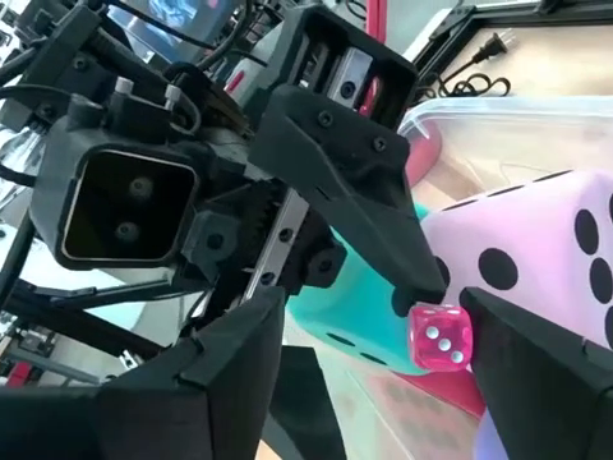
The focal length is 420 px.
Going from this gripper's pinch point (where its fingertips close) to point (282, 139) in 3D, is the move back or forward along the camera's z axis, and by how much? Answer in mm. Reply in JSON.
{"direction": "forward", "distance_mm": 27}

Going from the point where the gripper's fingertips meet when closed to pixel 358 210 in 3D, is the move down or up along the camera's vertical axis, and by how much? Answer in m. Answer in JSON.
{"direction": "up", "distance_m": 0.024}

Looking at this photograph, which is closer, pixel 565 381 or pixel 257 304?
pixel 565 381

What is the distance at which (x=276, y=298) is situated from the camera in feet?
0.323

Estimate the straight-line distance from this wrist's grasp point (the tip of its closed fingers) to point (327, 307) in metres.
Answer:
0.104

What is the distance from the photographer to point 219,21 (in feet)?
3.081

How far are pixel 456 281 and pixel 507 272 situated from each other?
26 mm

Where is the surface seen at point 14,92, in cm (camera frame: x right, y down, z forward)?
(-12.1, -5.7, 18.0)

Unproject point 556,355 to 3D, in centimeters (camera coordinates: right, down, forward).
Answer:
(4.1, 2.1, 6.5)

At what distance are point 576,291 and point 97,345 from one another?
2.268 ft

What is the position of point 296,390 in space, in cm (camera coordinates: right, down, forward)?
(-0.3, 5.7, 14.7)

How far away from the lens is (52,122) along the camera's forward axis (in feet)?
0.618

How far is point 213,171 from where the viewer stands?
6.40 inches

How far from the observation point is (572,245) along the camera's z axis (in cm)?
14.1

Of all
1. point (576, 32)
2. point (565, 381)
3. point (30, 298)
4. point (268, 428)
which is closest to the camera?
point (565, 381)

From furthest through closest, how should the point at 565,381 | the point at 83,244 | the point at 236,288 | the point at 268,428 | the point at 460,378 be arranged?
the point at 460,378 → the point at 236,288 → the point at 83,244 → the point at 268,428 → the point at 565,381

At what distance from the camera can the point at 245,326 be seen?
3.18 inches

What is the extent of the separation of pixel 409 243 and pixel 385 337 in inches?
3.89

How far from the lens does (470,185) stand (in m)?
0.423

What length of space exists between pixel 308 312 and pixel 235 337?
5.81 inches

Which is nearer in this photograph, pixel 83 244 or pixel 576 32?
pixel 83 244

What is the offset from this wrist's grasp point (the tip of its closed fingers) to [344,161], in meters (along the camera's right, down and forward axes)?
(-0.004, -0.043, 0.040)

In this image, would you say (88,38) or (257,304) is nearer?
(257,304)

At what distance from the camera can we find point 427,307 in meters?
0.102

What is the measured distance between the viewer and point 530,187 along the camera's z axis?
0.162 m

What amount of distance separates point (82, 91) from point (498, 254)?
0.189 meters
